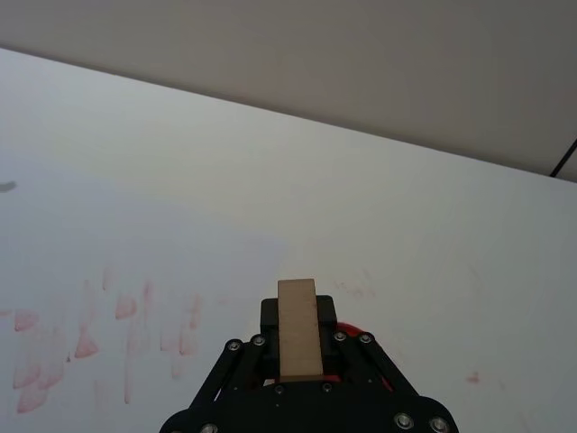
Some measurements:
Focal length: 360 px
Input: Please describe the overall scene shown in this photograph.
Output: The photograph shows a white surface bearing several faint reddish smudges, with a plain greyish area beyond its far edge. At the bottom of the view, a gripper with visible screws is holding a light wooden block.
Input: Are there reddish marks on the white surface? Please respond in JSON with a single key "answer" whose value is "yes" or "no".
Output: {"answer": "yes"}
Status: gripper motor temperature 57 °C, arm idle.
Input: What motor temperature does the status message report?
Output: 57 °C
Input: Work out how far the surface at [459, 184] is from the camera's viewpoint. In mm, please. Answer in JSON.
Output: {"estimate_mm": 312}
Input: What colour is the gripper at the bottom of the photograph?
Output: The gripper is mainly black.
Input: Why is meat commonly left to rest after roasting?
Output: Resting allows the juices to redistribute, so that the meat stays moist when it is carved.
